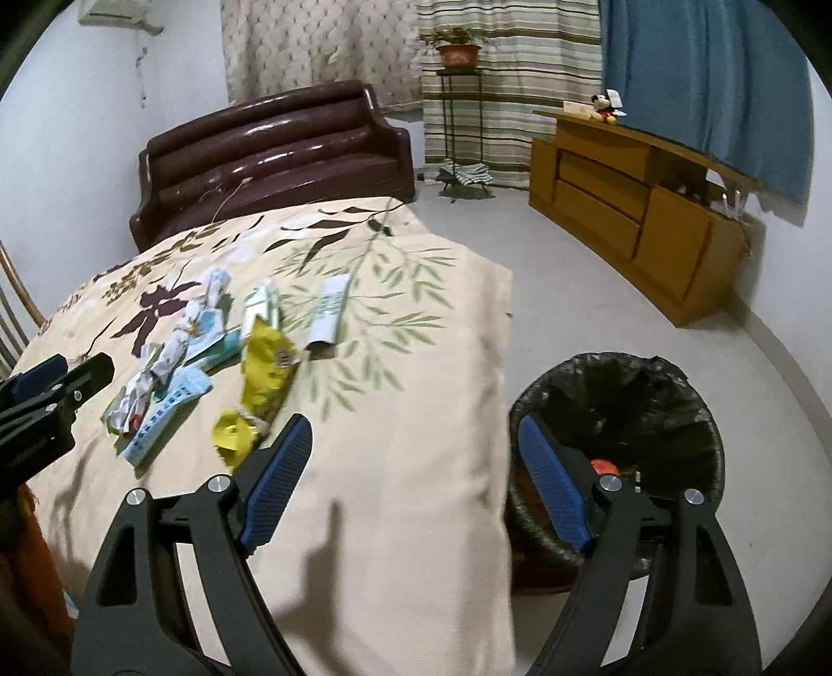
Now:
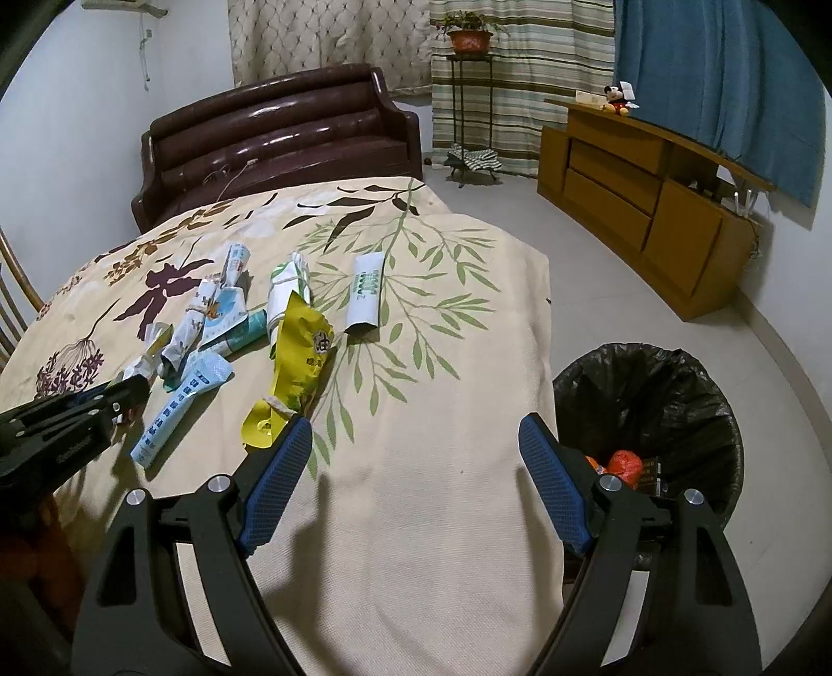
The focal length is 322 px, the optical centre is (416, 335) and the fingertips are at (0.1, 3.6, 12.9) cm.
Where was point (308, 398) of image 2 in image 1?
[270, 407]
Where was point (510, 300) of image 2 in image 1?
[462, 316]
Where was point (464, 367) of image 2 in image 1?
[408, 379]
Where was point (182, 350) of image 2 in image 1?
[169, 366]
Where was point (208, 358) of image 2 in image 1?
[190, 373]
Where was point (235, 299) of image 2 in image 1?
[214, 320]
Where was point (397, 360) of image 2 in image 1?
[349, 374]
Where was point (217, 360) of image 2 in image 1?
[198, 374]
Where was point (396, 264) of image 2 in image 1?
[359, 286]
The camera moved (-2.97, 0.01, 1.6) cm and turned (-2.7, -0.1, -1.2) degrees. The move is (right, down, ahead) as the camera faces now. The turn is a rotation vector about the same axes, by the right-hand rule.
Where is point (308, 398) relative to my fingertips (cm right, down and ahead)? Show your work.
Same point in image 1: (270, 407)
Lens distortion: too large to triangulate
Estimated depth ≈ 15.6 cm
Right of the camera ≈ -5.5 cm
Down from the camera ≈ 3.2 cm
Offset = (right, down, depth) − fingertips = (-5.5, 3.2, 15.6) − (0.1, 3.6, 12.9) = (-5.6, -0.4, 2.7) cm
Would closing now pinch that exact spot? no
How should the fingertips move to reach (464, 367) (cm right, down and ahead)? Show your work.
Same point in image 1: (408, 379)
Lens distortion: small
With the camera's turn undone = (408, 379) rotated by (2.7, 0.1, 1.2) degrees = (408, 363)
Disparity in x = 408 − 464 = -56 px
Pixels from centre = 408 − 416 = -8 px
Depth = (focal length × move right − pixels from centre × move ahead) / disparity = (322 × (-2.97) − (-8) × 1.6) / (-56) = (-956.34 − (-12.8)) / (-56) = -943.54 / (-56) = 16.8 cm
Right of the camera = (x − centre x) × depth / focal length = (464 − 416) × 16.8 / 322 = 2.5 cm
Down from the camera = (y − centre y) × depth / focal length = (367 − 335) × 16.8 / 322 = 1.7 cm
Offset = (right, down, depth) − fingertips = (2.5, 1.7, 16.8) − (0.1, 3.6, 12.9) = (2.4, -1.9, 3.9) cm
Would closing now pinch that exact spot? no
